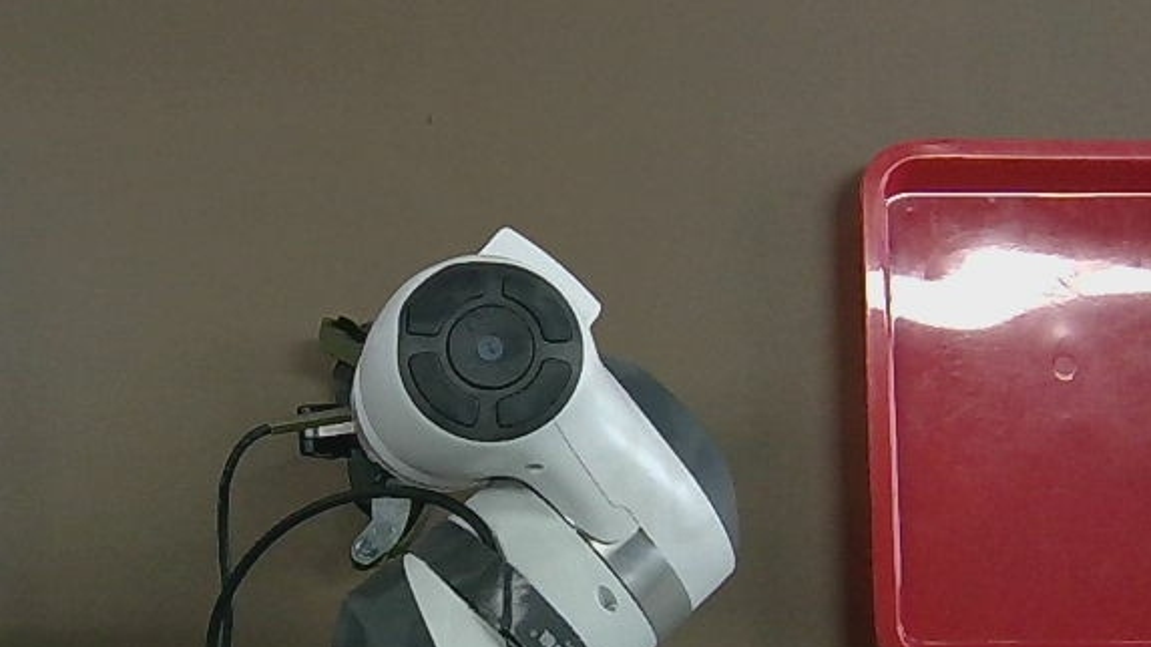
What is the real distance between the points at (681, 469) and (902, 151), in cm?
41.4
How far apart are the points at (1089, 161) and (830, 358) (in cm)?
19.8
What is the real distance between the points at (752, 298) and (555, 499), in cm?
39.9
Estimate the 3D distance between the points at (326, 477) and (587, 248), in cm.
22.0
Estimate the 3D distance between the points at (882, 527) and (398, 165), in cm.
37.3
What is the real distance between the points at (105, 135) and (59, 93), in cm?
4.3
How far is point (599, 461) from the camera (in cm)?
51.4
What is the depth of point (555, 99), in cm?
88.4
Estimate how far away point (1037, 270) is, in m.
0.872
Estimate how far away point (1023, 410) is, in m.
0.851
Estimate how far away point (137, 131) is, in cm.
88.2
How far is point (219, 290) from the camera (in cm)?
87.0
